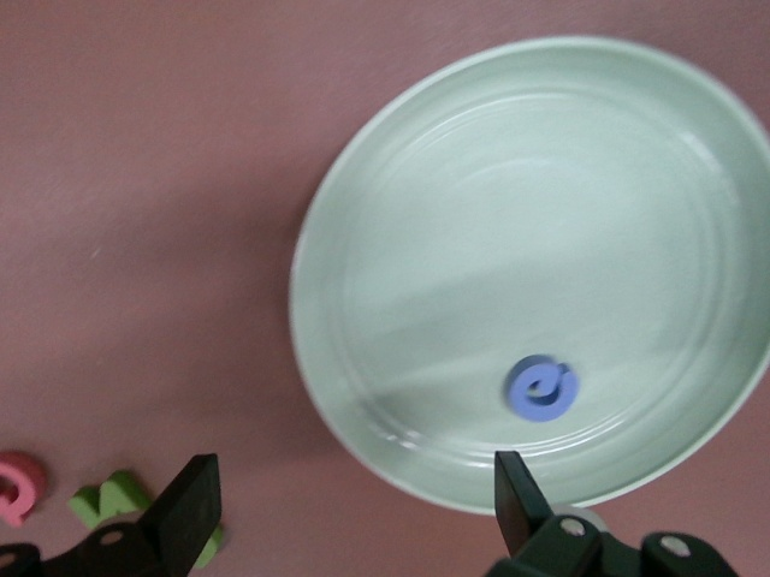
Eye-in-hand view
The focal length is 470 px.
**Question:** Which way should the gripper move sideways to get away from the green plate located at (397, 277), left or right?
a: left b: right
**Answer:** a

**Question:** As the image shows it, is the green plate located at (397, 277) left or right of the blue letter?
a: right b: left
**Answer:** b

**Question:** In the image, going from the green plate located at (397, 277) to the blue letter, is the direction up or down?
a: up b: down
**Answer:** b

